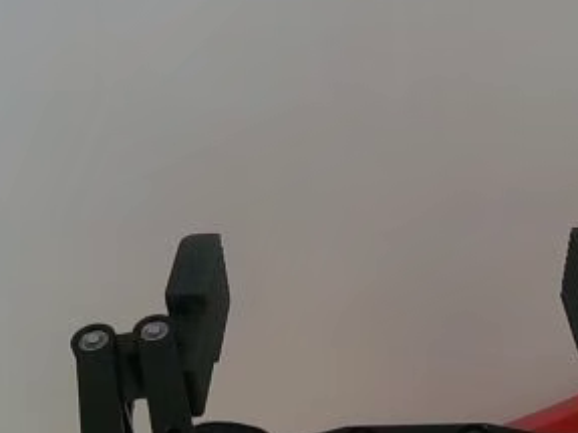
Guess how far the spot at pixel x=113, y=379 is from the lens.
6.0 in
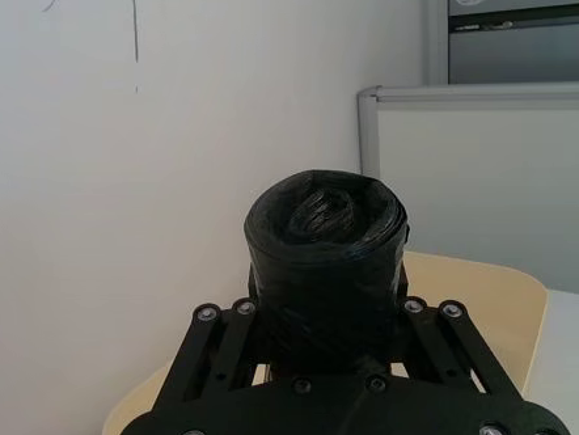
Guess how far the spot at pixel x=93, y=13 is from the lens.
14.4 in
